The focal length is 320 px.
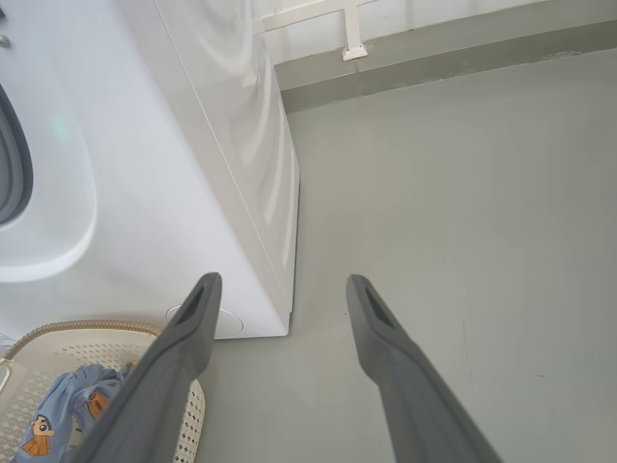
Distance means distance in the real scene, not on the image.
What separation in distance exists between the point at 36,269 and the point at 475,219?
65.4 cm

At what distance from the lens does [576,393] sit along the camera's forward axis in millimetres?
363

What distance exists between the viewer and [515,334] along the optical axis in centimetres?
42.0

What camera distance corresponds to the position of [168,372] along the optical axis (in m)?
0.068

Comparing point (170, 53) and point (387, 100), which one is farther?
point (387, 100)

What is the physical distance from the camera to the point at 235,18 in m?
0.363

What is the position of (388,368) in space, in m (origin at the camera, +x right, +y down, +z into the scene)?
(0.019, 0.033, 0.078)

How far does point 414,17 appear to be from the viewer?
105.2cm

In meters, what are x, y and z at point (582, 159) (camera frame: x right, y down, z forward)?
(0.482, -0.126, 0.600)

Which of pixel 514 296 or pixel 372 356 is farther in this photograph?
pixel 514 296

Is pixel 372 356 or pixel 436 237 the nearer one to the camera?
pixel 372 356

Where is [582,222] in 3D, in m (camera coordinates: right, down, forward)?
(0.408, -0.013, 0.510)

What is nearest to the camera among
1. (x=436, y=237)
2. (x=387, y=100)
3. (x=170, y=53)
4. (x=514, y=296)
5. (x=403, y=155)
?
(x=170, y=53)

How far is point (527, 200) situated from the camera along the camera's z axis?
562 mm

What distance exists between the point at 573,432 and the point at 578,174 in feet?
1.404

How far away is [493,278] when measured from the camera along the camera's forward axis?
0.479m

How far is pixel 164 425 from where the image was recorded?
0.060 m

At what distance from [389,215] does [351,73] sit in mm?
527

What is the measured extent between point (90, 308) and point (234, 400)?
0.783 ft

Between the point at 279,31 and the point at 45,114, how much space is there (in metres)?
0.960

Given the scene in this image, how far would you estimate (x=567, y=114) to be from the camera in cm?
70.0

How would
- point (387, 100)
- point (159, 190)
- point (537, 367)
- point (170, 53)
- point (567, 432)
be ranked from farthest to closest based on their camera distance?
point (387, 100) → point (537, 367) → point (567, 432) → point (159, 190) → point (170, 53)

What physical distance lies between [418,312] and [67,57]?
1.551ft
